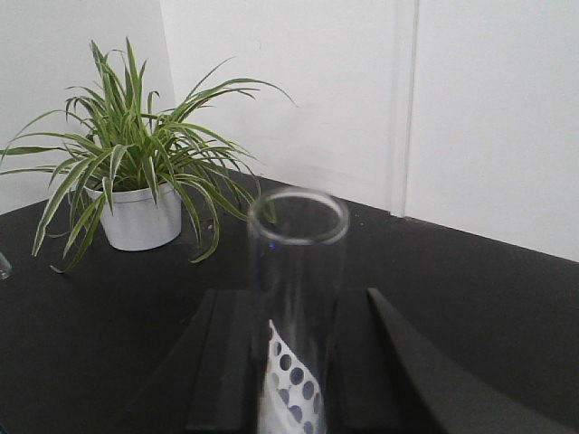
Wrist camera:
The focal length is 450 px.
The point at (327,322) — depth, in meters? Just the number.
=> 0.093
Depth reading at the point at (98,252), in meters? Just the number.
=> 0.847
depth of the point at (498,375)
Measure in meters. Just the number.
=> 0.545
